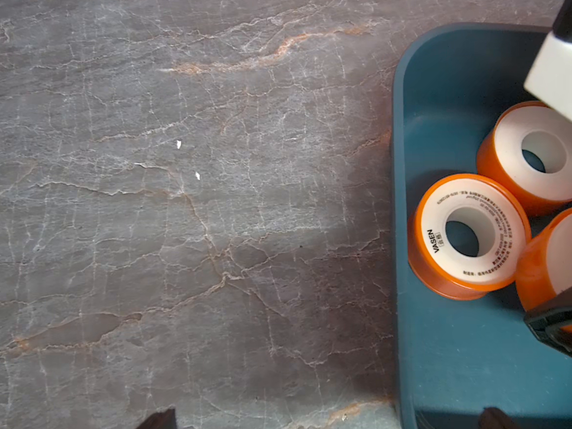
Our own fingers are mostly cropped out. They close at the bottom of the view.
Q: What planar nudge makes the fingers point straight at the held roll at column 571, row 243?
A: Just 12.7cm to the right and 0.9cm up.
Q: How far ahead, along the approach direction, is the held roll at column 571, row 243 from the gripper fingers?
A: Something like 8.9cm.
